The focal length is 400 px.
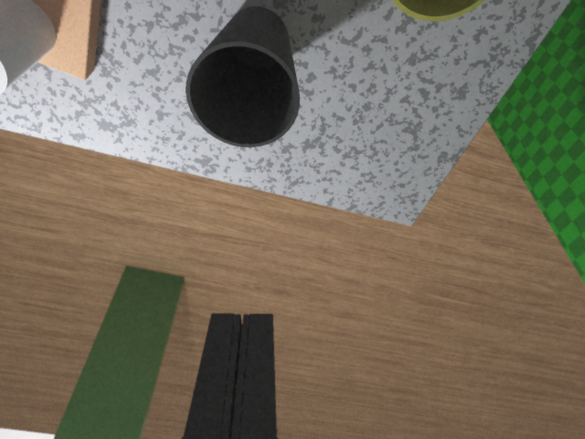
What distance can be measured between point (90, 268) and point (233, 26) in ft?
6.665

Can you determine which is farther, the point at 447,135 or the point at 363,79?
the point at 447,135

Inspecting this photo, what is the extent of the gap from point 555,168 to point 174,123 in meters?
0.602

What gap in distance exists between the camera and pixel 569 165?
0.636 meters

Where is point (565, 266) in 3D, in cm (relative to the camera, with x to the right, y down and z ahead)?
(128.6, 22.2, 190.8)

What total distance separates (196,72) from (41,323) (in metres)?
2.680

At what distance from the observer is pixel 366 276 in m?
2.011

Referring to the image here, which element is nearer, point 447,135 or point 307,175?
point 447,135

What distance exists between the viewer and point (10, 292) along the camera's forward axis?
7.253 feet

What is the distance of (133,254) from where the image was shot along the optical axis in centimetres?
195.3

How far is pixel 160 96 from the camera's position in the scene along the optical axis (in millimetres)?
410

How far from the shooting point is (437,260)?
6.254ft

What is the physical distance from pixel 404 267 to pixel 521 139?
1260 mm

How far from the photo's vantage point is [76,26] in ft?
1.126

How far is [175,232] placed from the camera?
1.835m

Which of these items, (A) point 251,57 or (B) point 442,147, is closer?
(A) point 251,57

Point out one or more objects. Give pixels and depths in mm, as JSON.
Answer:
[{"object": "cup", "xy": [246, 81], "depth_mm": 366}]

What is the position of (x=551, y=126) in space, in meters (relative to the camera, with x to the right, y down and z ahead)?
(0.442, -0.158, 0.690)
